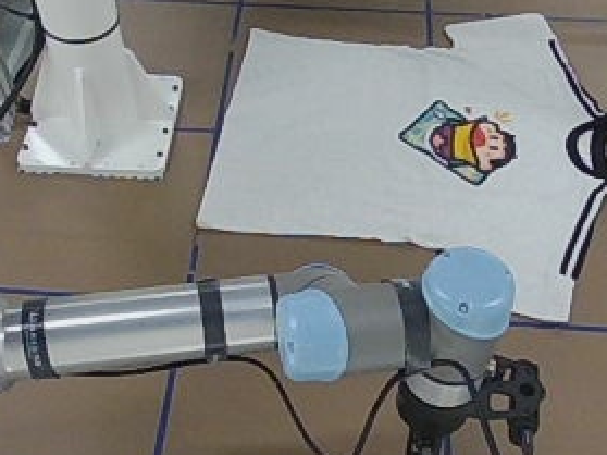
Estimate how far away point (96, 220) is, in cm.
135.5
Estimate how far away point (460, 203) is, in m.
1.373
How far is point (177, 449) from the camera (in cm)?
111.2
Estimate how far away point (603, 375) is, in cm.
118.4
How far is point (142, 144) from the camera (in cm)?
143.9
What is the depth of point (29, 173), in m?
1.407
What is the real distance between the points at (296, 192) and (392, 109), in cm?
29.1
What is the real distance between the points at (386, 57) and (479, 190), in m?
0.393
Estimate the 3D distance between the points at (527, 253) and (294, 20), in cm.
74.3
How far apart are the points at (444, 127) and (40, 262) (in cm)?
76.2
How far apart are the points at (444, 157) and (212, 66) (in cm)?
50.4
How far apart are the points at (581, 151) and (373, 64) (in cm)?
44.0
